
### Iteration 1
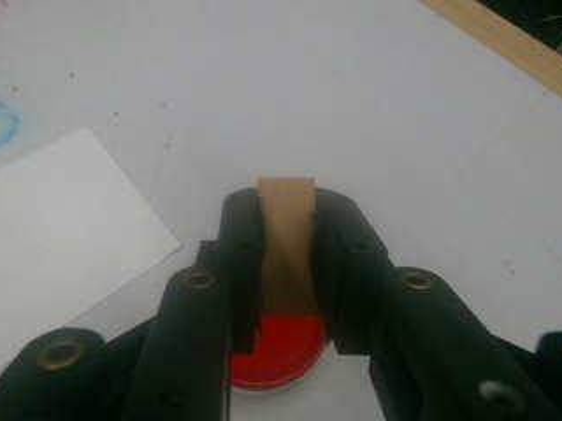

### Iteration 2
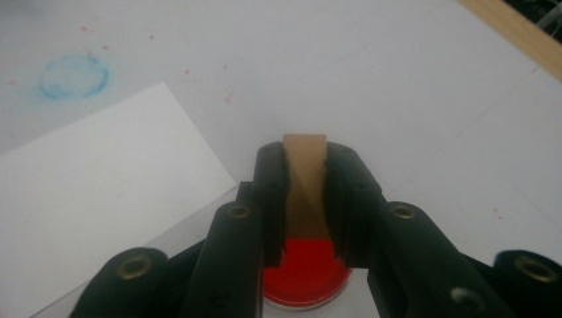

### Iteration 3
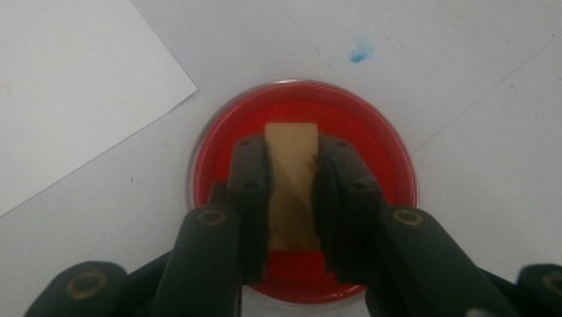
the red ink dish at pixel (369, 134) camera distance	12.6 cm.
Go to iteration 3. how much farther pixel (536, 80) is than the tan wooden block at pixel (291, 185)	6.1 cm.
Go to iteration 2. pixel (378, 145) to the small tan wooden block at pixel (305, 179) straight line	15.2 cm.
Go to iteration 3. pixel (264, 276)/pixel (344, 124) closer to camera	Pixel (264, 276).
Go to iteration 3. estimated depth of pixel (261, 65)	14.3 cm.
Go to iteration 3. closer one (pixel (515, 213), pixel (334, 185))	Pixel (334, 185).
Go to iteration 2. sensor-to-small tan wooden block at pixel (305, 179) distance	10.1 cm.
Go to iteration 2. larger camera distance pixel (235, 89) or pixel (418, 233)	Pixel (235, 89).
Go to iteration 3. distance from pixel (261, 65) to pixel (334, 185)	7.7 cm.
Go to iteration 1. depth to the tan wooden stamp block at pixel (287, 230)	10.0 cm.
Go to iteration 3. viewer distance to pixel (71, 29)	13.7 cm.
